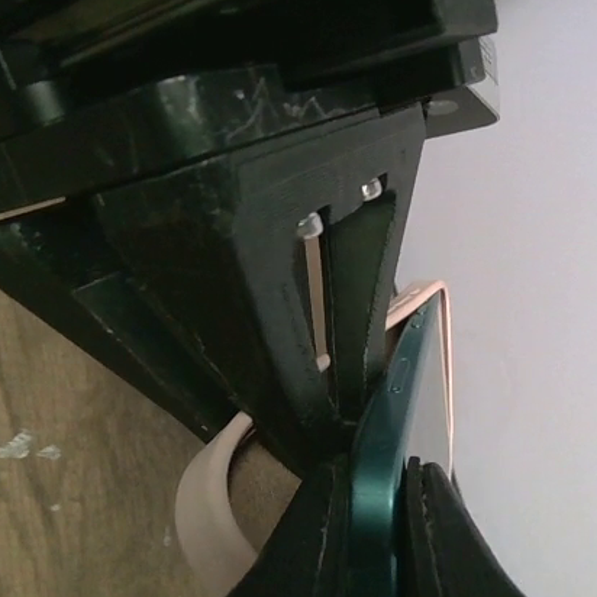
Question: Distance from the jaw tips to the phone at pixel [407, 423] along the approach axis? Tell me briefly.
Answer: The along-axis distance from the fingertips to the phone at pixel [407, 423] works out to 0.4in.

